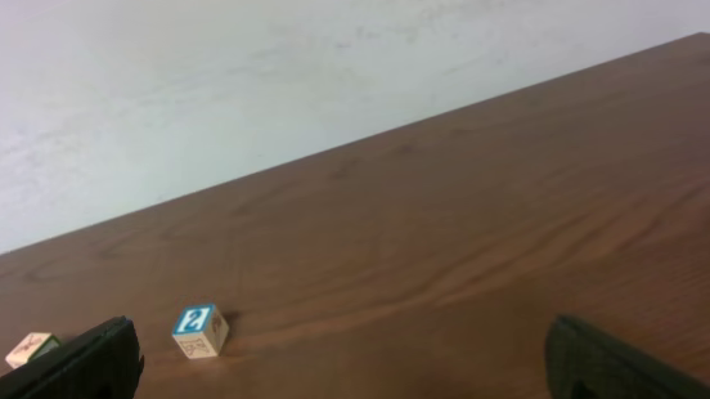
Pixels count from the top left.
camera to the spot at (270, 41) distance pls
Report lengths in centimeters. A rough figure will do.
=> 57 centimeters.
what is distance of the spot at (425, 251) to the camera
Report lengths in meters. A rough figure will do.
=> 0.38 meters.
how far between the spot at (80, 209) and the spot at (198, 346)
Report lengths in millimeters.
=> 468 millimeters.
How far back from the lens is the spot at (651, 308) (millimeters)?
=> 273 millimeters.
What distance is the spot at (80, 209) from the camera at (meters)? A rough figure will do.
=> 0.65 meters.
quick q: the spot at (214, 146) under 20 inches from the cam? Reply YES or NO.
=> NO.
